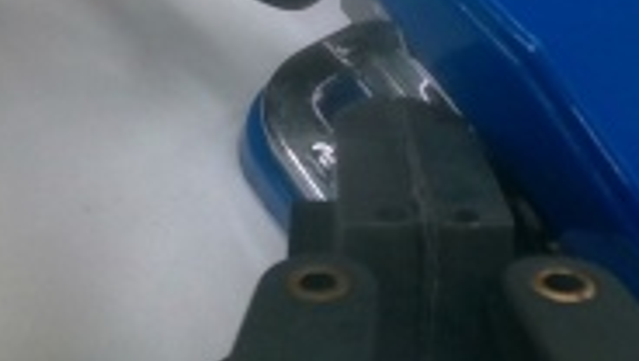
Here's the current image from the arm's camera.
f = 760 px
Which one is more in the foreground, the stapler located at (x=633, y=133) or the spot at (x=98, y=189)?
(a) the stapler located at (x=633, y=133) (b) the spot at (x=98, y=189)
(a)
How far does the spot at (x=581, y=12) sit from the spot at (x=98, y=189)?
(a) 0.14 m (b) 0.09 m (c) 0.04 m (d) 0.06 m
(b)
Tell which is farther away: the spot at (x=5, y=88) or the spot at (x=487, y=140).
(a) the spot at (x=487, y=140) (b) the spot at (x=5, y=88)
(b)
